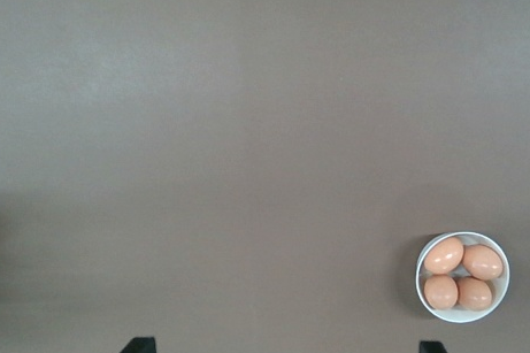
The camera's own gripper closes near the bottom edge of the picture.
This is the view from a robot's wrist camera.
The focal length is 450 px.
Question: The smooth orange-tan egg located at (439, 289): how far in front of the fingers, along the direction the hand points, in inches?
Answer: 15 inches

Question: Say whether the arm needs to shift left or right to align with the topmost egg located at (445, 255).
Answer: Right

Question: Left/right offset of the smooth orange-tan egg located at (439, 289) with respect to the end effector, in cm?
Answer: Right: 17 centimeters

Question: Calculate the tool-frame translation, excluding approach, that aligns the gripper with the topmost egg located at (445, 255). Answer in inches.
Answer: Right: 7 inches, down: 3 inches

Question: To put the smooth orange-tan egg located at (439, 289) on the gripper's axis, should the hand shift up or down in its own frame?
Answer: Down

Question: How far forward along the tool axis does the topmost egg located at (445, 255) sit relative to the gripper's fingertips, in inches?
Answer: 15 inches

